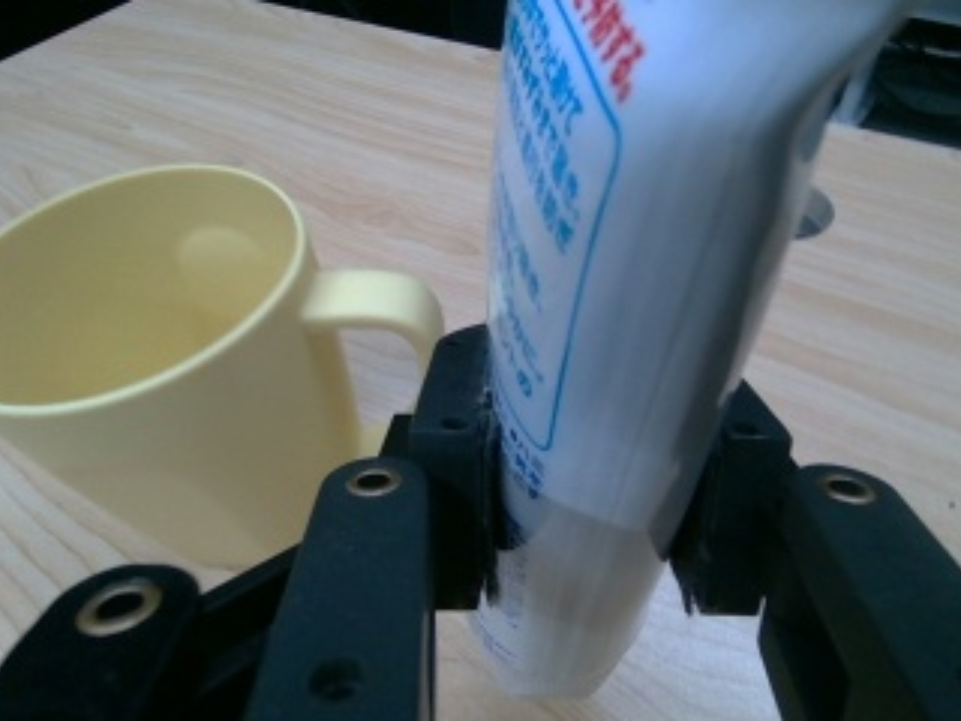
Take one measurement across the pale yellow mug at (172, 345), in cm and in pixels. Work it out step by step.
True span ≈ 8.7 cm
Endpoints: (77, 488), (277, 188)
Span in the image = √((277 - 77)² + (488 - 188)²) = 361 px
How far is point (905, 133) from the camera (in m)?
1.466
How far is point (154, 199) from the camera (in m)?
0.185
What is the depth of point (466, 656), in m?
0.188
